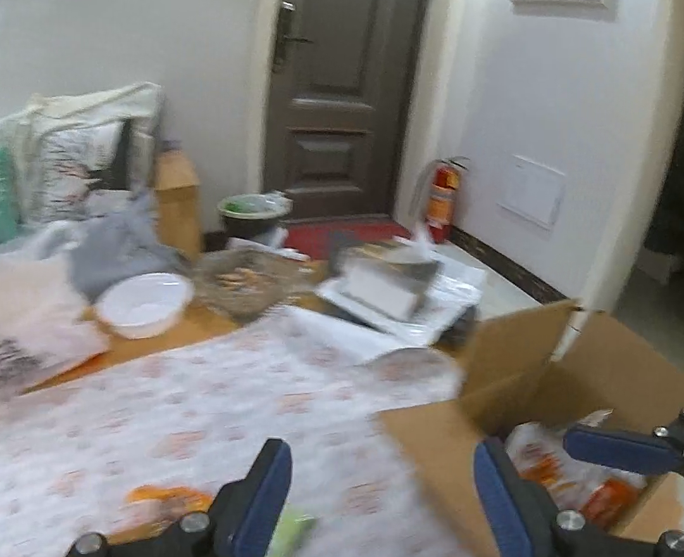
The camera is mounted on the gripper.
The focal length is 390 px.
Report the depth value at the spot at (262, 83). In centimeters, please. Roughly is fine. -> approximately 159 cm
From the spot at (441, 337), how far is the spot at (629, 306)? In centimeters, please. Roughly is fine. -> approximately 200 cm
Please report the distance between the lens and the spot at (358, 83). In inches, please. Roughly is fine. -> approximately 79 in
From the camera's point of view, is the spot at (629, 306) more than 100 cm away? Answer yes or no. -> yes
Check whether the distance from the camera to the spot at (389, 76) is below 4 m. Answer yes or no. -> yes
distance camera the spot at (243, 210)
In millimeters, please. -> approximately 1513 mm
